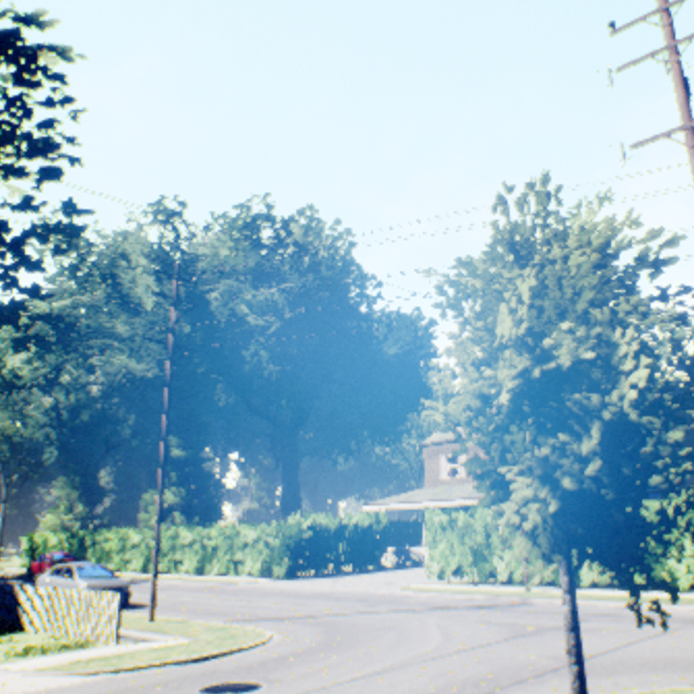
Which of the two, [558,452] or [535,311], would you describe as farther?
[535,311]

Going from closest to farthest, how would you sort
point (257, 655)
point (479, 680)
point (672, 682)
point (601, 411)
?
point (601, 411), point (672, 682), point (479, 680), point (257, 655)

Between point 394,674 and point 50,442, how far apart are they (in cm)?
7240

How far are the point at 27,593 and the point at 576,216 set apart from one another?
67.9 feet

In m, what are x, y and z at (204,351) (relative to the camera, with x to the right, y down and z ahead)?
(-13.97, 0.16, 67.98)

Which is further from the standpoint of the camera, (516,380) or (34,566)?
(34,566)

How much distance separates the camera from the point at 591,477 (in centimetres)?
758

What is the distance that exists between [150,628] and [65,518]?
6348cm

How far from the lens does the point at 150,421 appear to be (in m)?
79.1

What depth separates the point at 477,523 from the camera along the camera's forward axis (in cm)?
2891

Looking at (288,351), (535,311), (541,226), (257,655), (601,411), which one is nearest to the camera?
(601,411)

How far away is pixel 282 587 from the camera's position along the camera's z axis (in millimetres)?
32707

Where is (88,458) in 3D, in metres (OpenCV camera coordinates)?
(-28.76, 12.25, 78.71)

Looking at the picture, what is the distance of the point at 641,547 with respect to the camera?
8408mm

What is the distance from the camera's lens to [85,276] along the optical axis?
77.2 metres

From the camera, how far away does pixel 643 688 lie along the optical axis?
36.0ft

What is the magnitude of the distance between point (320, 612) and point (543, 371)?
17.8 meters

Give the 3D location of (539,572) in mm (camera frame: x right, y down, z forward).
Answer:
(2606, 2978, 8934)

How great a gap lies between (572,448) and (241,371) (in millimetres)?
61170

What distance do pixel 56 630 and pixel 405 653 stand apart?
36.3ft

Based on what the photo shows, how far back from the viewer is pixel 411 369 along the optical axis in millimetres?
70729

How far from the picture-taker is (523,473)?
25.7ft

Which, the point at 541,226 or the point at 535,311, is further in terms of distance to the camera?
the point at 541,226
